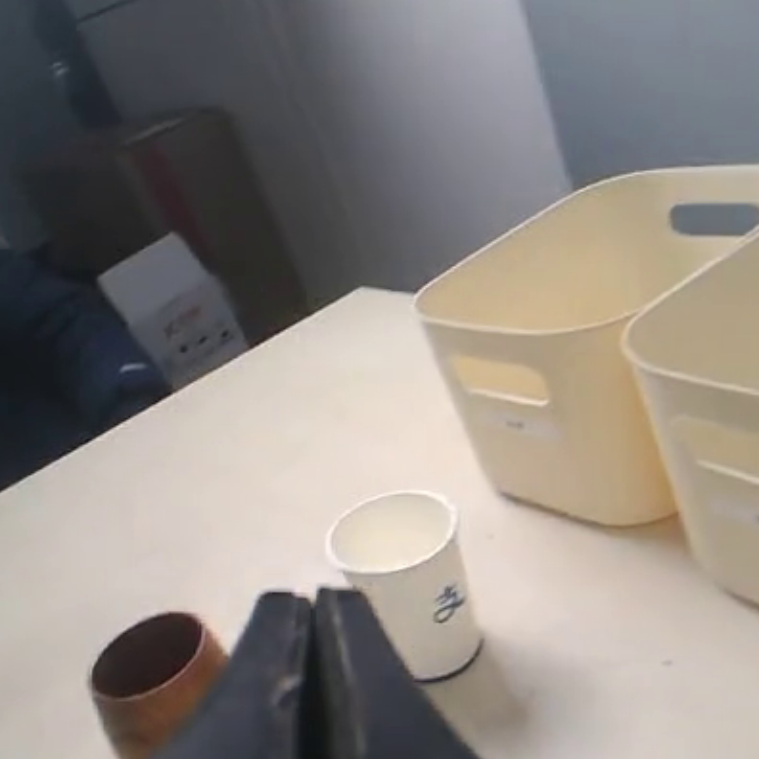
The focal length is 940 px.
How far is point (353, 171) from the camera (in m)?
1.81
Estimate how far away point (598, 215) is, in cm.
71.9
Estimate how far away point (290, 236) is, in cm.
215.2
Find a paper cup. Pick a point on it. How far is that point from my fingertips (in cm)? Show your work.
Where the fingertips would meet: at (315, 654), depth ≈ 12.0 cm
Paper cup: at (411, 585), depth ≈ 47.5 cm
Forward = object depth - fingertip depth = 47.5 - 12.0 = 35.5 cm
Right of the fingertips ≈ 4.7 cm
Down from the fingertips ≈ 5.9 cm
Distance = √(forward² + right² + down²) = √(35.5² + 4.7² + 5.9²) = 36.3 cm
